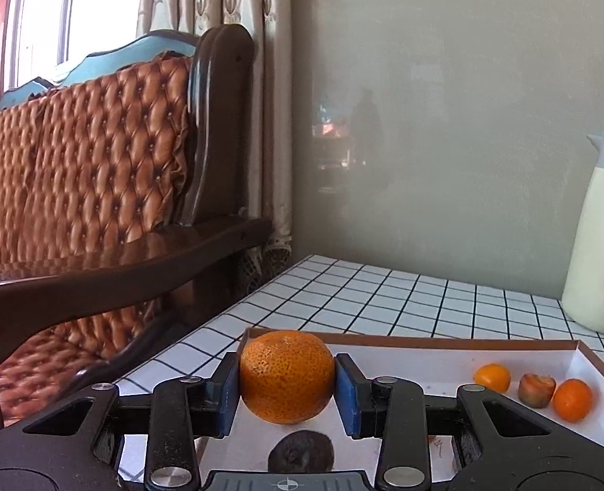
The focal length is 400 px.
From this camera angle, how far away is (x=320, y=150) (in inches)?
27.63

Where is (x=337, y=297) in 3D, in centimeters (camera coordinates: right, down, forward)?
(4.8, 6.9, 52.8)

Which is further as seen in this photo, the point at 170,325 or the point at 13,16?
the point at 13,16

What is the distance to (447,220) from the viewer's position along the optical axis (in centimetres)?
63.0

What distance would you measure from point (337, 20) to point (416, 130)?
24.6 centimetres

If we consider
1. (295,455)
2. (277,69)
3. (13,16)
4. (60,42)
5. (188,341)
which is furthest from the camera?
(13,16)

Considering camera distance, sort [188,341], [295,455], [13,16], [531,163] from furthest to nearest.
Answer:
[13,16], [531,163], [188,341], [295,455]

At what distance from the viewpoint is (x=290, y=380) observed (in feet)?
0.413

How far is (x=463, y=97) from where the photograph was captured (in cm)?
57.4

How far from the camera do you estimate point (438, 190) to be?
62.7 cm

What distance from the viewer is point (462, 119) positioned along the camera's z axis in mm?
584

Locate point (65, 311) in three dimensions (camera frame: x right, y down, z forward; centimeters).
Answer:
(-22.1, 6.0, 32.1)

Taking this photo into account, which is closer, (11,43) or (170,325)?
(170,325)

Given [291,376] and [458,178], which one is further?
[458,178]

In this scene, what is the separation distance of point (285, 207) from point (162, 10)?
47.9 cm

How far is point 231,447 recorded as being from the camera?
9.74 inches

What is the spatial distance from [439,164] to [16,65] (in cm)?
180.9

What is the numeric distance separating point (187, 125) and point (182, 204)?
0.125 meters

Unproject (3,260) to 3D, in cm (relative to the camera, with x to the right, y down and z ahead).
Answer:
(-74.3, 2.6, 78.8)

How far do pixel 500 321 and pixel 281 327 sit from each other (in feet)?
0.927

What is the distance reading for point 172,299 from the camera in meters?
0.578

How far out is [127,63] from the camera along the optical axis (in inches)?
26.73

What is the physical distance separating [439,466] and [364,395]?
6.97 inches
